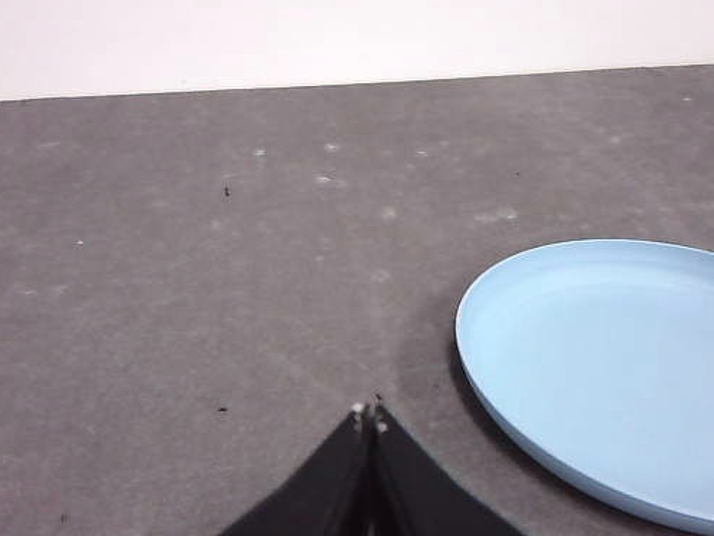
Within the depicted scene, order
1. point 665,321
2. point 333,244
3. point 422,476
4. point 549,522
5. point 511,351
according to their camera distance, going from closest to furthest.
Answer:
point 422,476, point 549,522, point 511,351, point 665,321, point 333,244

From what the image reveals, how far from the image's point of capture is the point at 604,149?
58.5 cm

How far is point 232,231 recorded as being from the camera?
0.452 m

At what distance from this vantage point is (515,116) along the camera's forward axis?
26.06 inches

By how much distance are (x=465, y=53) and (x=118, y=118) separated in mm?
389

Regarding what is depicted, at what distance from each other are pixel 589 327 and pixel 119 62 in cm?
56.8

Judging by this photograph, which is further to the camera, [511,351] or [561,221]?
[561,221]

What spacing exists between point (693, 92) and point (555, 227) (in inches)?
15.45

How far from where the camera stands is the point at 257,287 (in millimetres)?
392

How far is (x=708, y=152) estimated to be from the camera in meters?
0.578

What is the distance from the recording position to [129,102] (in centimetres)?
69.5

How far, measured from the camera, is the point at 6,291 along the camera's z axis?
0.386m

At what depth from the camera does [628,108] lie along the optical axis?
26.93 inches

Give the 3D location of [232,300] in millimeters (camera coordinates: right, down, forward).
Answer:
(-72, 19, 379)

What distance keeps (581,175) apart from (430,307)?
0.780 feet

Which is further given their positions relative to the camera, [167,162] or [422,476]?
[167,162]

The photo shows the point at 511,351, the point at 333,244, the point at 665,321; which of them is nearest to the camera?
the point at 511,351

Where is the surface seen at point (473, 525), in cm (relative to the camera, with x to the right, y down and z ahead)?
(1.5, 3.3, 8.3)

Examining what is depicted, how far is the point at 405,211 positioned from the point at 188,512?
0.286m

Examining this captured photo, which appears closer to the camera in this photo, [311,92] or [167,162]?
[167,162]

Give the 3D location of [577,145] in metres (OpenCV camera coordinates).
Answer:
(0.200, -0.111, 0.595)

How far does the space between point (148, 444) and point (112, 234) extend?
209 mm

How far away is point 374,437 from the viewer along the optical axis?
0.368 feet
